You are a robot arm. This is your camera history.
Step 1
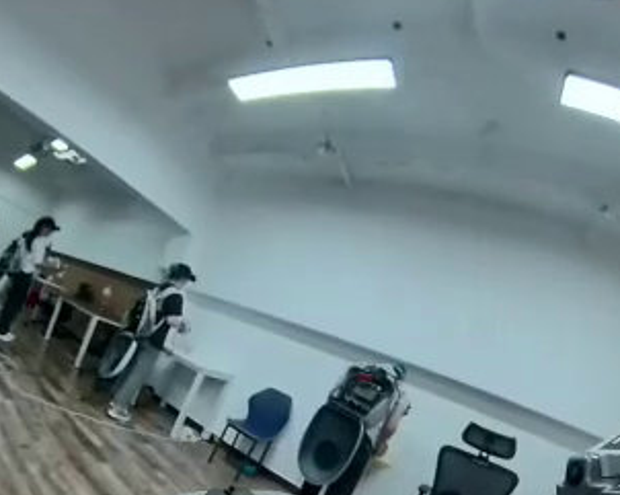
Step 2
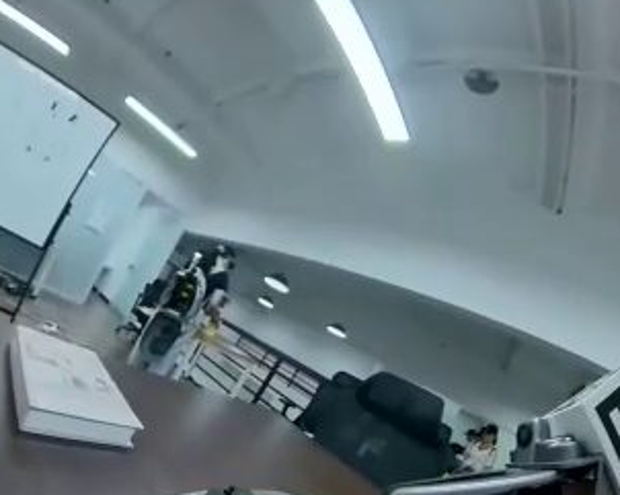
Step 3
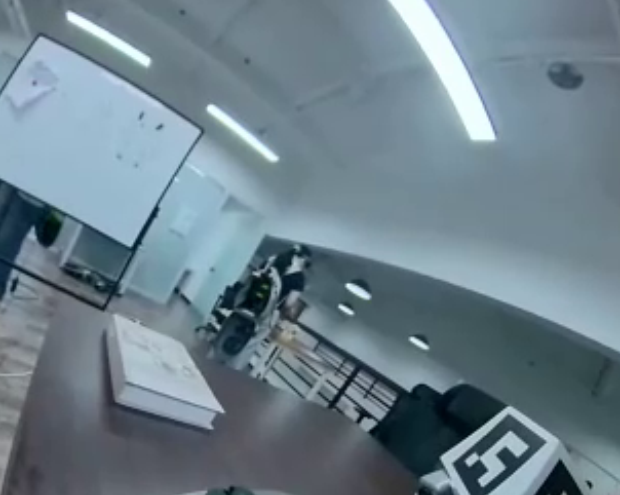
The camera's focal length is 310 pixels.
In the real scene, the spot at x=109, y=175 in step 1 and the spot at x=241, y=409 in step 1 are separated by 9.0ft, point to point.
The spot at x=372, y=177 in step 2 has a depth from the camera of 13.0ft.
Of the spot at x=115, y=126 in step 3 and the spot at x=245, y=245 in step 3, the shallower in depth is the spot at x=115, y=126 in step 3.
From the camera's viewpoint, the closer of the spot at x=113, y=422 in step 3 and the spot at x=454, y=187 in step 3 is the spot at x=113, y=422 in step 3.
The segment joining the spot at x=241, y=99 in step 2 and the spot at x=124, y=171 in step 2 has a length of 6.6ft.
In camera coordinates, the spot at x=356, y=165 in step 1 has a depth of 11.1ft.
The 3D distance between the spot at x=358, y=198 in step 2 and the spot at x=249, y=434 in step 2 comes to 11.4ft.
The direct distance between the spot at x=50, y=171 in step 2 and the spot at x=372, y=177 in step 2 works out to 11.0ft.
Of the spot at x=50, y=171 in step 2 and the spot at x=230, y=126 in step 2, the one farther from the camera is the spot at x=230, y=126 in step 2.
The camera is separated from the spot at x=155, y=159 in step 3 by 5.9ft.
